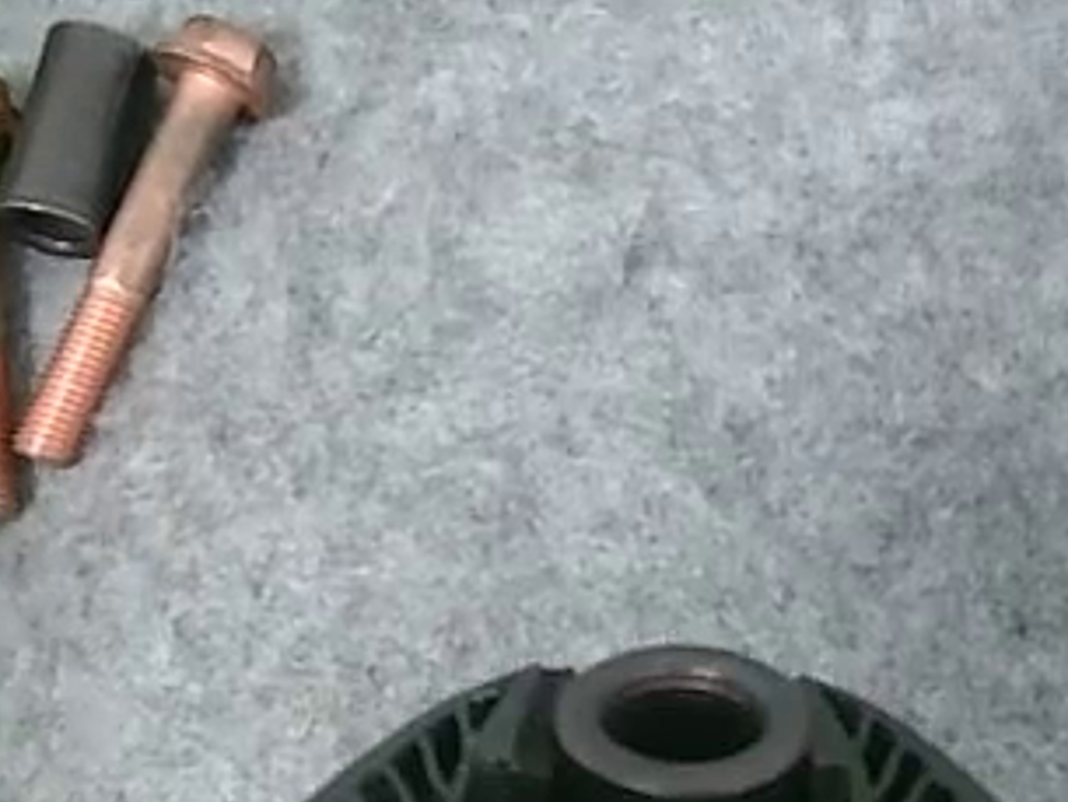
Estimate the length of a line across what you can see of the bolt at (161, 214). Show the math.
True size: about 7.4 cm
Edge pixels: (73, 459), (230, 25)
Size in pixels = sqrt((230 - 73)^2 + (459 - 25)^2) = 462 px
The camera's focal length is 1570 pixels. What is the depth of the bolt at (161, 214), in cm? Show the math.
Distance from the camera = focal length * true size / size in pixels = 1570 * 7.4 / 462 = 25.1 cm
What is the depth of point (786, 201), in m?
0.253
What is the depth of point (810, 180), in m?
0.254
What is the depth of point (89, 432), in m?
0.250
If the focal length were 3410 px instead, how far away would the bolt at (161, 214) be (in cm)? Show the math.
Distance from the camera = focal length * true size / size in pixels = 3410 * 7.4 / 462 = 54.6 cm
